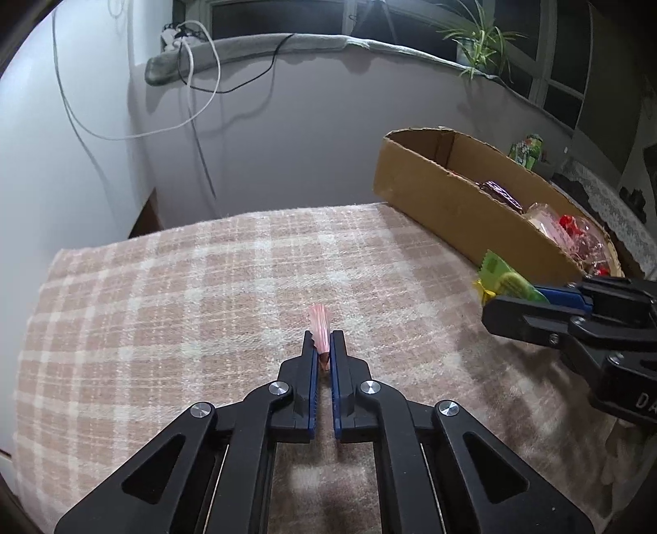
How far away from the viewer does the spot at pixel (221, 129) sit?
Around 46.2 cm.
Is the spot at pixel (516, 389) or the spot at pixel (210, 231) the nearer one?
The spot at pixel (516, 389).
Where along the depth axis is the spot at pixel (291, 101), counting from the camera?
45.6 cm from the camera.
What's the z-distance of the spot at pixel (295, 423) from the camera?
Estimated at 6.9 cm.
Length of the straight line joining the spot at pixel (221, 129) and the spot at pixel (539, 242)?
Somewhere around 58.3 cm.
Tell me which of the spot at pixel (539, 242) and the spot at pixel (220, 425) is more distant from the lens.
The more distant is the spot at pixel (539, 242).
